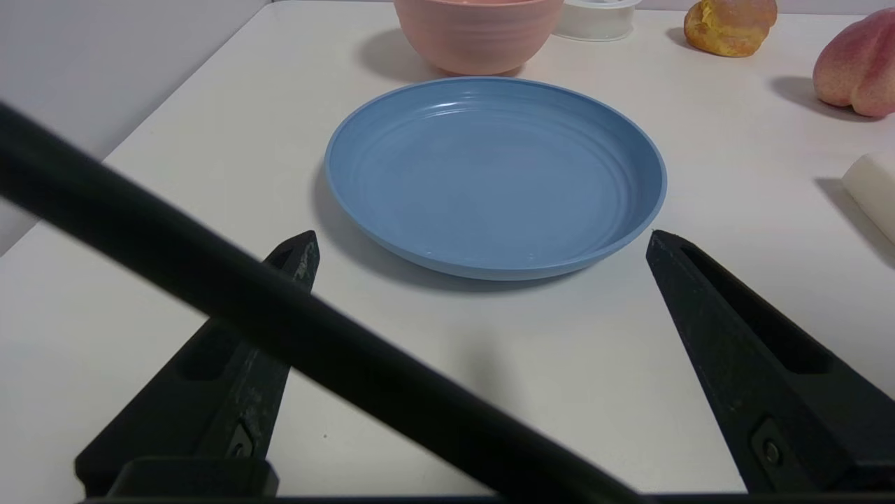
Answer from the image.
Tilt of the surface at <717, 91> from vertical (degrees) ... 90
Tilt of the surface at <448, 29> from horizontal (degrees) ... 71
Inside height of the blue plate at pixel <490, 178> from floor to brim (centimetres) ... 2
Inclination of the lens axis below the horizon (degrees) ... 45
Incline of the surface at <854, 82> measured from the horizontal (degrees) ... 76
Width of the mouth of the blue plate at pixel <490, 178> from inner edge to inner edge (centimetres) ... 19
